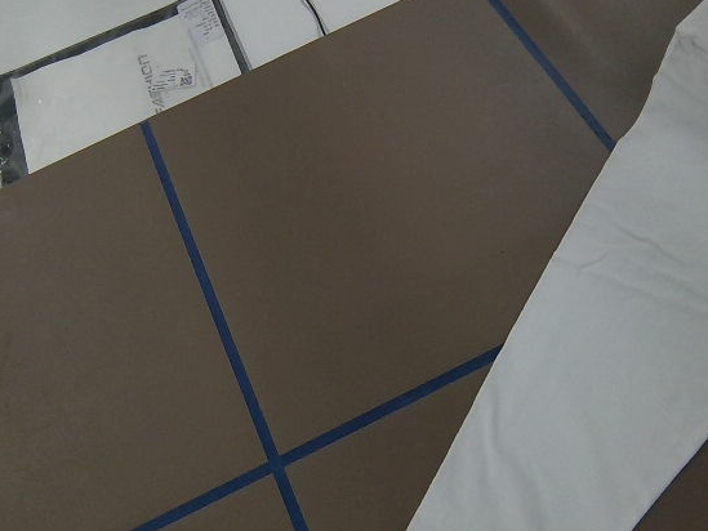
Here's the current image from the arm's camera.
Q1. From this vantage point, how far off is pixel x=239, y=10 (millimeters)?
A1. Roughly 853 mm from the viewpoint.

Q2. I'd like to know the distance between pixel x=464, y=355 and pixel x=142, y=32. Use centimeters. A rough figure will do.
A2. 67 cm or so.

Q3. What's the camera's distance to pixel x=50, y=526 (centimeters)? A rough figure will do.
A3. Looks like 50 cm.

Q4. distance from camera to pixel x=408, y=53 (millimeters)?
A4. 647 mm.

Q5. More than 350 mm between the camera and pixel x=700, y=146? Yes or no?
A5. yes

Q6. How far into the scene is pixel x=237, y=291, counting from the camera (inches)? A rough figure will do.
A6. Around 22 in.

